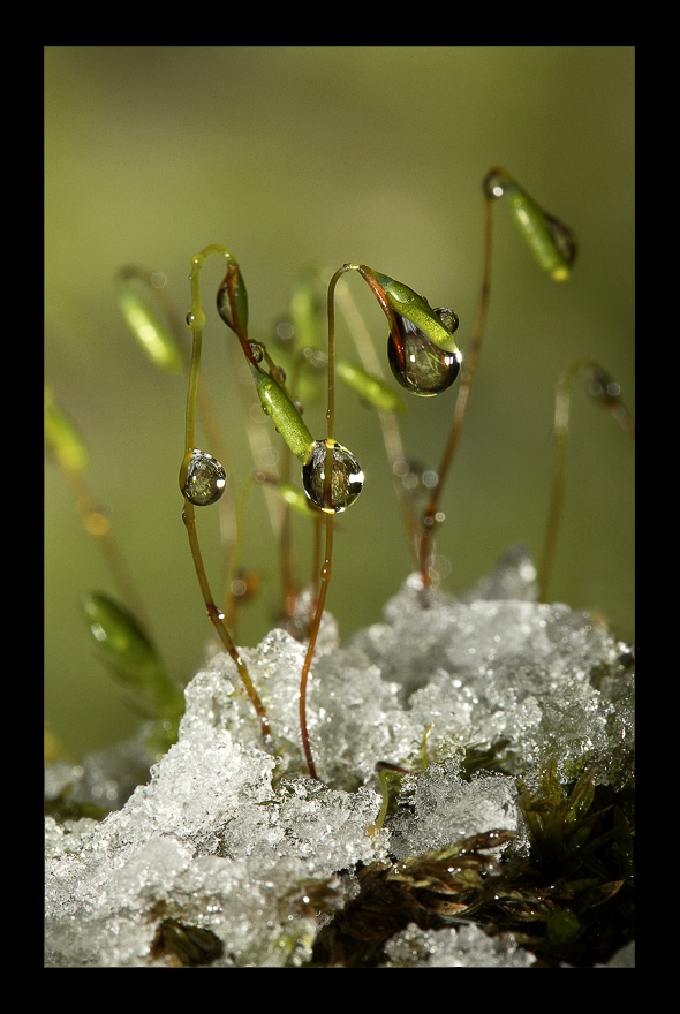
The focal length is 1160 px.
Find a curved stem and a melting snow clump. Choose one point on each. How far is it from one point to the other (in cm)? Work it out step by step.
Curved stem: at (183, 469), depth ≈ 3.4 cm
Melting snow clump: at (312, 835), depth ≈ 3.2 cm
Gap across the image ≈ 1.1 cm
Depth gap = 3.4 - 3.2 = 0.2 cm
Distance = √(gap across the image² + depth gap²) = √(1.1² + 0.2²) = 1.1 cm
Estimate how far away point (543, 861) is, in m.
0.033
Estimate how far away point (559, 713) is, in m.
0.036
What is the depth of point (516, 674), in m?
0.038
